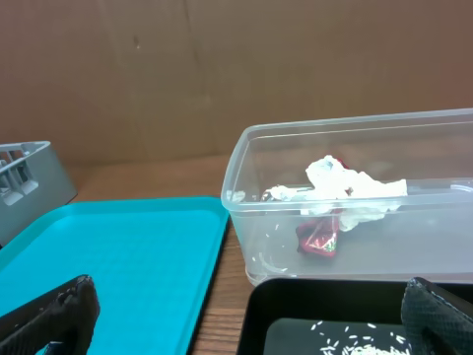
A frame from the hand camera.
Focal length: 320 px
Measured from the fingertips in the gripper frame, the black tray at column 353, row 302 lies 8.7 cm right, 13.5 cm down and 12.7 cm forward.
